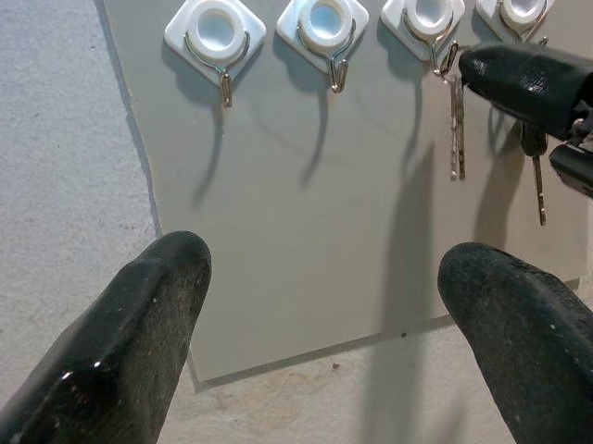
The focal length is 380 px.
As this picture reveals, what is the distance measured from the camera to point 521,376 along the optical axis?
0.228 ft

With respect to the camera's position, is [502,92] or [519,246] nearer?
[502,92]

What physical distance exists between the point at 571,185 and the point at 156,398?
0.581ft

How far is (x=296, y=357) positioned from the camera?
25.0 centimetres

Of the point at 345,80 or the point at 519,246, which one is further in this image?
the point at 519,246

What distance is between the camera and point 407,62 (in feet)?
0.740

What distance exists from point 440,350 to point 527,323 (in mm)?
231

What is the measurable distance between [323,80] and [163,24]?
0.090 meters

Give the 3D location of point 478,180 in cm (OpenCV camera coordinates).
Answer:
(12.1, -2.7, 25.2)

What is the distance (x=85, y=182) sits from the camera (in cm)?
20.3

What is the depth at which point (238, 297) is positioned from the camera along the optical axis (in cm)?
23.2

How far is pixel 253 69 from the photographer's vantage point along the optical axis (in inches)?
8.19

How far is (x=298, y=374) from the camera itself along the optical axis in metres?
0.253

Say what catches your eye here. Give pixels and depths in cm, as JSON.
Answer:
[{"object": "dark key", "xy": [536, 175], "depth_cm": 25.6}]

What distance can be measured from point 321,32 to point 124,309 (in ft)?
0.631

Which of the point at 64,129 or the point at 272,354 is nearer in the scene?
the point at 64,129

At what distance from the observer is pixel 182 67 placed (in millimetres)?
200

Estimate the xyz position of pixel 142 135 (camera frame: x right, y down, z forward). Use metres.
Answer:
(-0.085, -0.046, 0.203)
